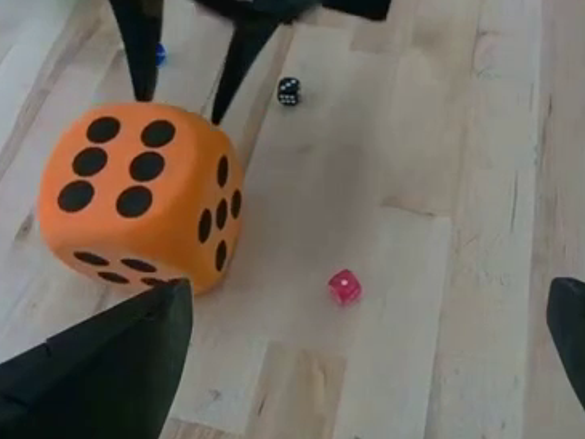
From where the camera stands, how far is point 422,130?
332 millimetres

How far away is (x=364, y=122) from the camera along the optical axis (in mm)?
341

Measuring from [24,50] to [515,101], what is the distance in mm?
368

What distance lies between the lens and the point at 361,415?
259mm

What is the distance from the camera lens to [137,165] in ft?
0.791

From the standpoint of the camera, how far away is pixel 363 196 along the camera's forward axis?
31.6 centimetres

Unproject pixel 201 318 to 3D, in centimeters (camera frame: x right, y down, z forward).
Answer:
(-5.0, 5.5, 29.4)

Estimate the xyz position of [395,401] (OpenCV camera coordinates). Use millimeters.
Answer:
(52, 91, 260)

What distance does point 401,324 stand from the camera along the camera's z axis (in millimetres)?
277

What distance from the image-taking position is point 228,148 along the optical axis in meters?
0.270

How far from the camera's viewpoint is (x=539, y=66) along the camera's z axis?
0.344m

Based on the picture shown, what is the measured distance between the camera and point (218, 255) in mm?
280

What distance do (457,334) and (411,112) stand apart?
0.149 meters

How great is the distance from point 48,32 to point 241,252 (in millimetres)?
258

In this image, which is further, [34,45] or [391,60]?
[34,45]

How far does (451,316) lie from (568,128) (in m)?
0.149

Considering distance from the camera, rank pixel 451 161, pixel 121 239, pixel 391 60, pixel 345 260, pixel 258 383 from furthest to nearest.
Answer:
pixel 391 60, pixel 451 161, pixel 345 260, pixel 258 383, pixel 121 239

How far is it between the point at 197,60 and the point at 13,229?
17.0 cm

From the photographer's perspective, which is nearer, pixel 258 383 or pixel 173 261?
pixel 173 261

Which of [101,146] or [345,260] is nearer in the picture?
[101,146]

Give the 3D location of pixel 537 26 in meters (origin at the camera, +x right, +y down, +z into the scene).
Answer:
(0.178, -0.140, 0.361)

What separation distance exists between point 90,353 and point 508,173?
0.289m

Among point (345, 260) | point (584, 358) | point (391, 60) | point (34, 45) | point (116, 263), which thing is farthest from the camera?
point (34, 45)
